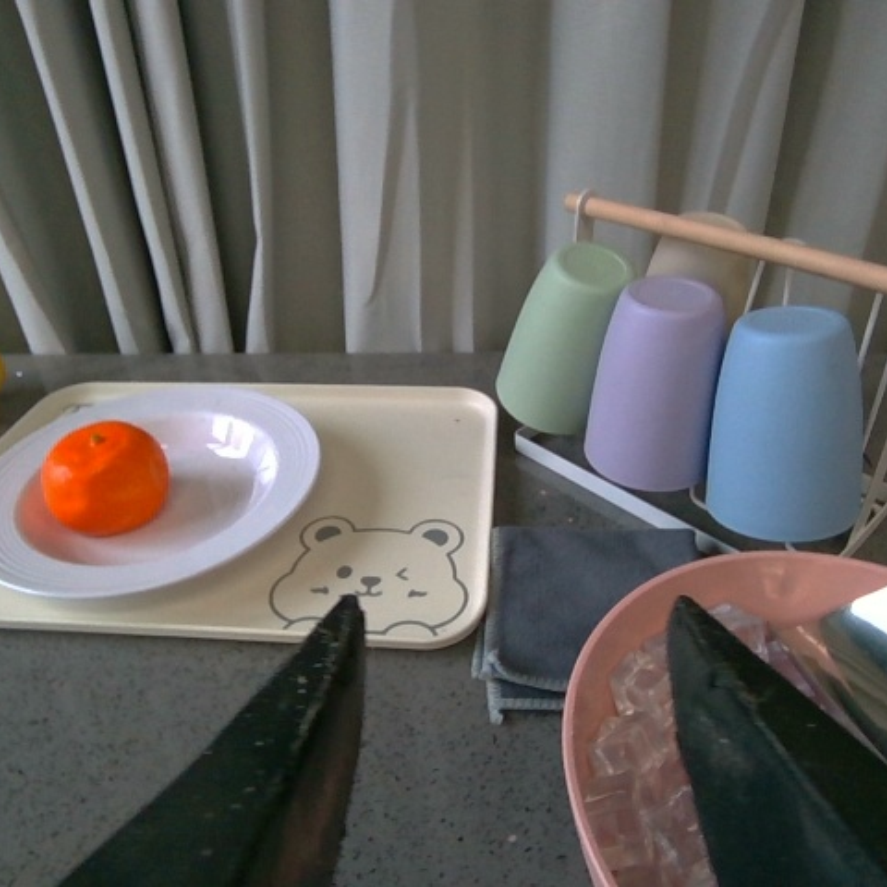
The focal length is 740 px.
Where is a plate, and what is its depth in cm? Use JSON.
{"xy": [241, 451], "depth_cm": 53.8}
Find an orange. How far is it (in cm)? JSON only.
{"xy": [106, 475], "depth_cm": 44.4}
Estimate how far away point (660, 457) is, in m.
0.402
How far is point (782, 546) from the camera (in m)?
0.409
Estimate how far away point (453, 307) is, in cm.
65.9
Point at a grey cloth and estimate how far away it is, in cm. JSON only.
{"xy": [557, 577], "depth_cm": 41.5}
